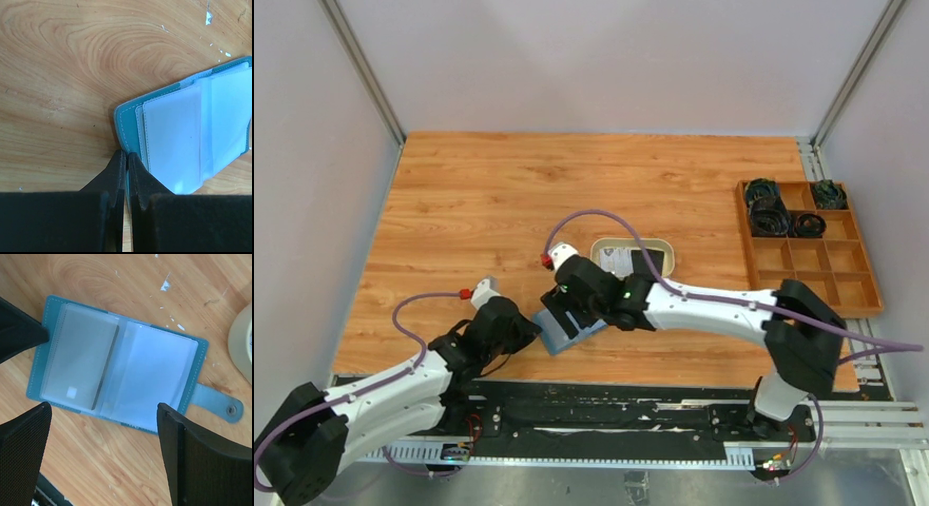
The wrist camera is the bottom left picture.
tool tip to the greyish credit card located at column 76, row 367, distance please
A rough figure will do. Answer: Distance is 0.08 m.
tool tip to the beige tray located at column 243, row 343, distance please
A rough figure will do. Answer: Distance is 0.12 m.
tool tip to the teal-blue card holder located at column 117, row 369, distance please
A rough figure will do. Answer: Distance is 0.08 m.
